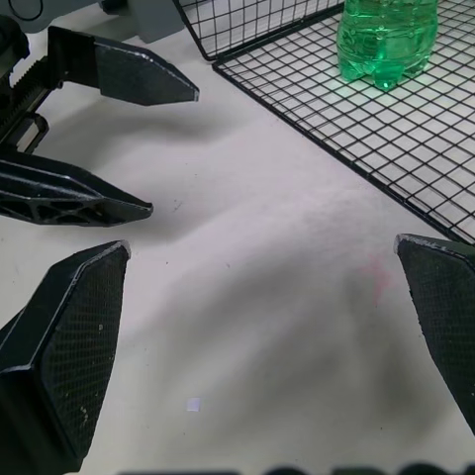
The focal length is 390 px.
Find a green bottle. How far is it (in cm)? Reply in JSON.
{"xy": [386, 37], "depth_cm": 23.0}
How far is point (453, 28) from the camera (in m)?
0.288
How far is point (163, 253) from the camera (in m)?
0.188
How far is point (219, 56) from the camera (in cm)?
29.5
